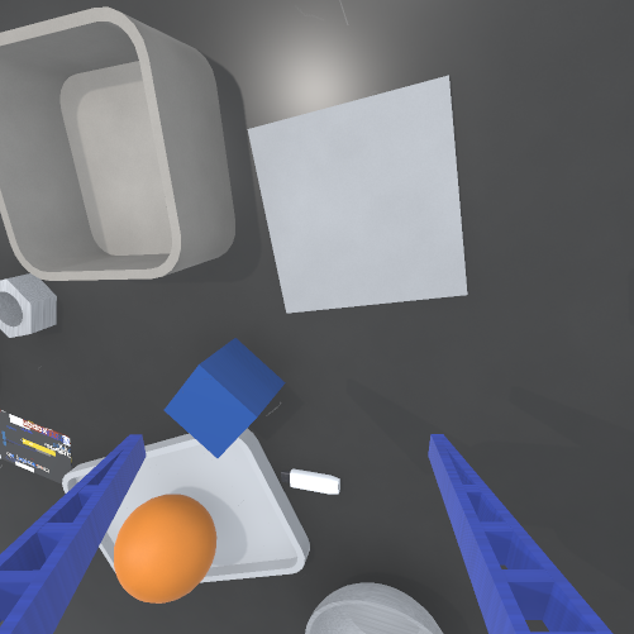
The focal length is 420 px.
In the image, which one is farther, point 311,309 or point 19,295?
point 19,295

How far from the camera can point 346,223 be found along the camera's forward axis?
0.220 metres

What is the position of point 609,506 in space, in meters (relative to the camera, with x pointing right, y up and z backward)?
(0.158, -0.103, -0.226)

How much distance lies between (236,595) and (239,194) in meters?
0.313

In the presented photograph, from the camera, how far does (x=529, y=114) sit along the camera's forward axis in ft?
0.607

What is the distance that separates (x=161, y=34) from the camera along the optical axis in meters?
0.188

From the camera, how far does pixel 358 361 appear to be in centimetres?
24.4

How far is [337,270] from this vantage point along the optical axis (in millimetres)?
229

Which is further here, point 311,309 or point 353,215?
point 311,309

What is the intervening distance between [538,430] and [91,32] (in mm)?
284

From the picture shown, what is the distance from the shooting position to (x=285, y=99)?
0.213 m

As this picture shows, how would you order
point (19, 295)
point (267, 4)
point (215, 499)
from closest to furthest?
point (267, 4) < point (19, 295) < point (215, 499)

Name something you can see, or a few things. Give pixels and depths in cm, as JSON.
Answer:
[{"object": "tray", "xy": [225, 499], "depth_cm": 30.5}, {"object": "cube", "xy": [224, 396], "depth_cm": 22.7}, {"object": "tile", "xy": [365, 200], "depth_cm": 21.3}, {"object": "nut", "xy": [31, 301], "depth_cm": 27.9}, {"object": "ball", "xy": [165, 548], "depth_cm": 25.9}, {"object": "plug", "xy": [311, 481], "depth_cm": 27.2}]

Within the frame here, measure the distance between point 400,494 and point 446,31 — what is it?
24.6cm

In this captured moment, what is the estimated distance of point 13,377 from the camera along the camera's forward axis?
0.337m

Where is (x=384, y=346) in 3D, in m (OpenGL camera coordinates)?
(0.038, -0.016, -0.236)

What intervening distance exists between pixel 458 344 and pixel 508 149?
3.76 inches

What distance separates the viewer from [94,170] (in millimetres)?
254
